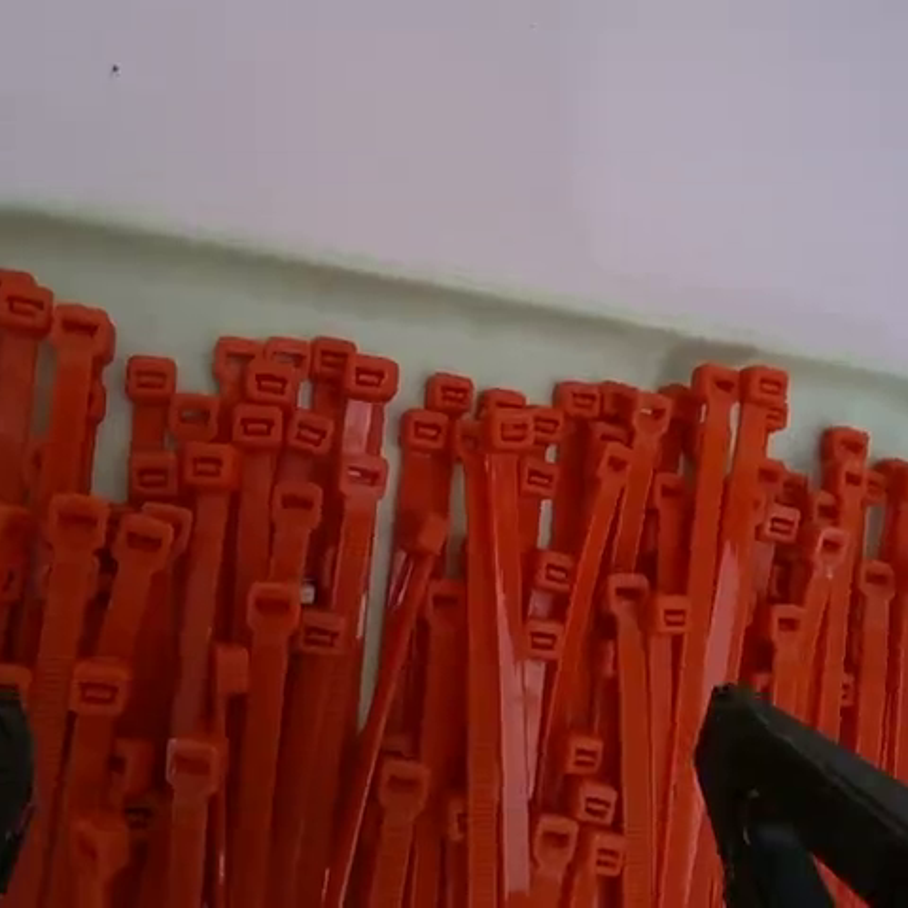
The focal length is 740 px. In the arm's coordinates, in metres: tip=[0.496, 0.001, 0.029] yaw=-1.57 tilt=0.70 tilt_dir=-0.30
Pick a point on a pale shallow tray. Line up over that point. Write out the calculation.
Pale shallow tray: pixel (173, 292)
Spot straight below the gripper: (314, 696)
Gap right in the image ≈ -0.028 m
Gap up in the image ≈ 0.077 m
Image right, in the arm's axes = (cos(yaw), sin(yaw)) = (cos(-1.57), sin(-1.57)) = (0.001, -1.000)
Image up, in the arm's axes = (-sin(yaw), cos(yaw)) = (1.000, 0.001)
Move = gap right · image right + gap up · image up = -0.028 · (0.001, -1.000) + 0.077 · (1.000, 0.001) = (0.077, 0.028) m
Target = tip + move = (0.496, 0.001) + (0.077, 0.028) = (0.573, 0.029) m
Distance to move = √(0.077² + 0.028²) = 0.082 m
Lined up before the move (within 0.02 m)? 0.082 ≥ 0.02, so no
